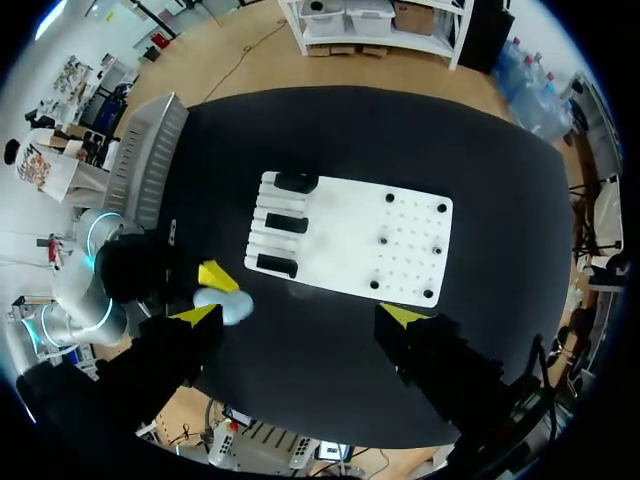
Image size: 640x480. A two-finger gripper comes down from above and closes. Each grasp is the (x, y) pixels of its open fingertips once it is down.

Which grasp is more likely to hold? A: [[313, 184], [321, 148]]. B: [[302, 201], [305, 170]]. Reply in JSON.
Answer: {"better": "B", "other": "finger_hits_object"}

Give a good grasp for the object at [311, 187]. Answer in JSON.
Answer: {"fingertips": [[295, 200], [303, 170]]}

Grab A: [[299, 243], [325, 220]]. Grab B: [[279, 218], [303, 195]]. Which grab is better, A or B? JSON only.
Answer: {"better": "A", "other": "finger_hits_object"}

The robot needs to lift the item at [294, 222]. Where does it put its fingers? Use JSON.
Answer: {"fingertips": [[288, 239], [293, 210]]}

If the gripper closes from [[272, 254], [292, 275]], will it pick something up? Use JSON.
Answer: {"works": false, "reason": "too_narrow"}

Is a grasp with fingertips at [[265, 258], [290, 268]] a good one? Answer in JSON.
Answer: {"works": false, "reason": "too_narrow"}

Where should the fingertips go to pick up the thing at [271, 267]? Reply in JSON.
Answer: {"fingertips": [[279, 278], [285, 250]]}

